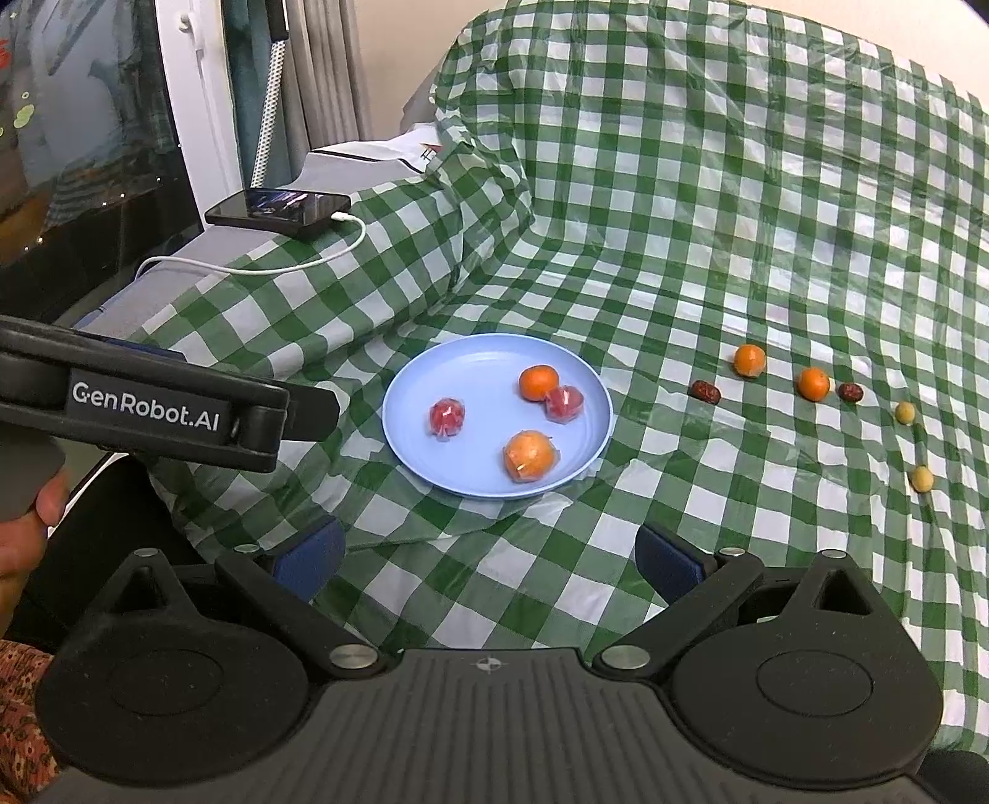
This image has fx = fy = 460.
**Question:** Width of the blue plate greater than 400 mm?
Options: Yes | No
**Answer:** No

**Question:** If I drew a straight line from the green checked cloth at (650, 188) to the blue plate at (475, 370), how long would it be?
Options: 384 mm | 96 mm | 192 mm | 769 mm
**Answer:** 384 mm

